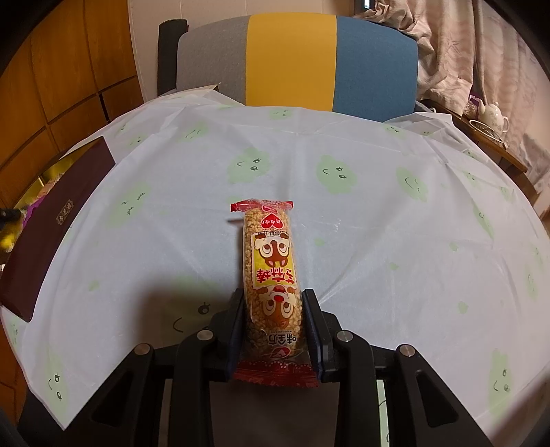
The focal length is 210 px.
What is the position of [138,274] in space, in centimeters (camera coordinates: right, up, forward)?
(-9.9, -2.5, 13.2)

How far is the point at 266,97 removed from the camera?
0.769 meters

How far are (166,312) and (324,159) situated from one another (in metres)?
0.221

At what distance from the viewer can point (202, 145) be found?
0.252 m

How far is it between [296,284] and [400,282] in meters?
0.084

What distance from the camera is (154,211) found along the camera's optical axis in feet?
0.570

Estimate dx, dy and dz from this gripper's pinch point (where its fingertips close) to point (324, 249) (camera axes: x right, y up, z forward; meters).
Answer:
(0.036, 0.030, 0.021)

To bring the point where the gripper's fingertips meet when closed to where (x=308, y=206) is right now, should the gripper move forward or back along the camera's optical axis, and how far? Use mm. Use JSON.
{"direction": "forward", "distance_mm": 49}

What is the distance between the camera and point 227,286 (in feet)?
0.428

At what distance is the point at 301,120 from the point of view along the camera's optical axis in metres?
0.308

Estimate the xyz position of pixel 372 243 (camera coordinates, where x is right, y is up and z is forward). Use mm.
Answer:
(77, -3, 153)

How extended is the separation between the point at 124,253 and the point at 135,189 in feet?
0.304

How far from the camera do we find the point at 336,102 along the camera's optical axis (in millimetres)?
723

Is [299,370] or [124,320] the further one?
[124,320]

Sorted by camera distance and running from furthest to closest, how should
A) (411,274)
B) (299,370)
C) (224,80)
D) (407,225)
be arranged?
(224,80) > (407,225) > (411,274) > (299,370)

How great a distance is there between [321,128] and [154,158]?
0.812ft

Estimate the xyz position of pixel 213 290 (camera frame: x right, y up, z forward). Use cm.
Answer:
(-3.8, -3.2, 12.8)

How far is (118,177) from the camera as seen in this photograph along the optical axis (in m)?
0.220

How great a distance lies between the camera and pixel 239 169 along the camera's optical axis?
213mm

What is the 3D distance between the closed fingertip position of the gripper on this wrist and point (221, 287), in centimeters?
3.4

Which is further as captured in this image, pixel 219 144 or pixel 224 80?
pixel 224 80

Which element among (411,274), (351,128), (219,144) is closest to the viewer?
(411,274)

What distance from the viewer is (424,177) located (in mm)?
218

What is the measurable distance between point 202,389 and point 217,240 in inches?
4.48

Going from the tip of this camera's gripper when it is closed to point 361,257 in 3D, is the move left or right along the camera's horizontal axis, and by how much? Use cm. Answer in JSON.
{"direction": "right", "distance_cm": 6.3}

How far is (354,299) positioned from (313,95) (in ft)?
2.913
